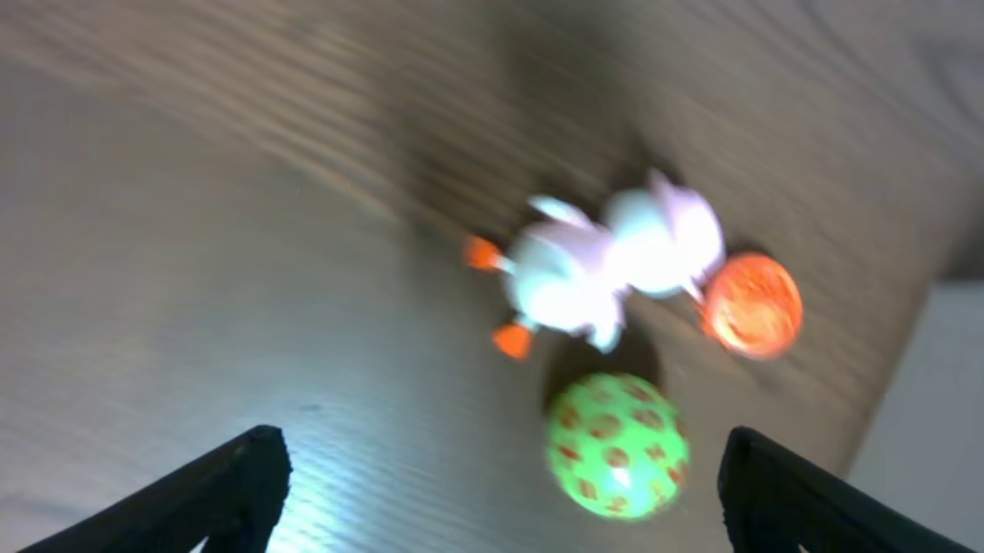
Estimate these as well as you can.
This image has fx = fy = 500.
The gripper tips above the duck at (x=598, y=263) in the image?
no
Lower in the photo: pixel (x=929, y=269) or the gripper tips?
the gripper tips
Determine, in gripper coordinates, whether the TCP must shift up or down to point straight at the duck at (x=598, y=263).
down
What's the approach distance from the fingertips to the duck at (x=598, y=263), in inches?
5.7 in
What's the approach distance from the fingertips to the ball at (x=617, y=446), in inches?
3.5 in
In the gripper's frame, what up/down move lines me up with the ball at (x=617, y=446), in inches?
3.4 in down
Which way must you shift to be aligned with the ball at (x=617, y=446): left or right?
right
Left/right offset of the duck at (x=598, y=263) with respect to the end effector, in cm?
5.0 cm to the right
